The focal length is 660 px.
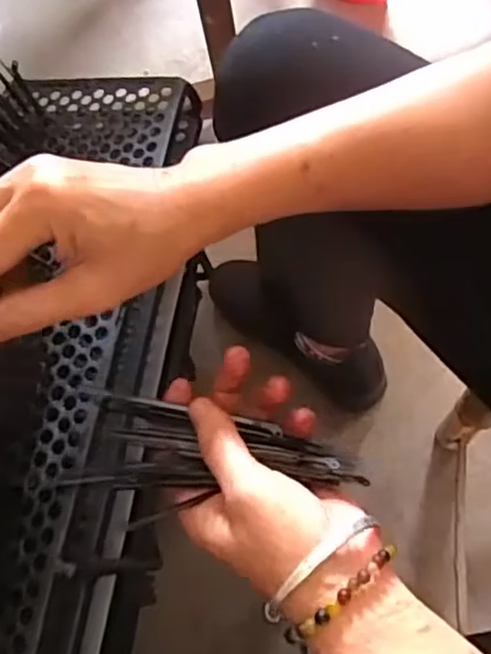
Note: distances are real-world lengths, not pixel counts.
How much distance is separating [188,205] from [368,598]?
0.189 meters

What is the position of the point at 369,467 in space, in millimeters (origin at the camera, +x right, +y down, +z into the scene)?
(143, 157, 769)

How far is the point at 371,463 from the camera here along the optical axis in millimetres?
773

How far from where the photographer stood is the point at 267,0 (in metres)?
1.056

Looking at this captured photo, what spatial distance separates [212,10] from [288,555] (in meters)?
0.630

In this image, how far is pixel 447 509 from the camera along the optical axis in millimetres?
745

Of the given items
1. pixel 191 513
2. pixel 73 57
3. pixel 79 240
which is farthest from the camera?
pixel 73 57

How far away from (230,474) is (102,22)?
3.136 feet

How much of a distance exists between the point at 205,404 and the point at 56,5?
3.224ft

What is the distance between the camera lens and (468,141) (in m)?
0.317

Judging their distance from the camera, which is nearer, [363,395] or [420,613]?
[420,613]

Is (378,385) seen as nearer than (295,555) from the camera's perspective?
No

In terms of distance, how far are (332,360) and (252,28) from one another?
1.290 ft

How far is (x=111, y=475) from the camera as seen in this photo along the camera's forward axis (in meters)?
0.345

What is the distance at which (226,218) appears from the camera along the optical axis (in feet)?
1.032

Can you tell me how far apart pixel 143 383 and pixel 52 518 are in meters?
0.102

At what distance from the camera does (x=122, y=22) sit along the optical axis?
103.1 cm

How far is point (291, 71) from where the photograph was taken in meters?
0.404

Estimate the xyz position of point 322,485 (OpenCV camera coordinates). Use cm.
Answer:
(3.9, 7.8, 33.9)

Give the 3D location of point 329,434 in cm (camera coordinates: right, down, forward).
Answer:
(10.1, 12.5, 79.8)

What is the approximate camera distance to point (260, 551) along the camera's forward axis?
30.2 centimetres

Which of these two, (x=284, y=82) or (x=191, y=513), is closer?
(x=191, y=513)

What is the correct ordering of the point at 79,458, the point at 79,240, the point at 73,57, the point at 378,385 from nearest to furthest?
the point at 79,240 → the point at 79,458 → the point at 378,385 → the point at 73,57
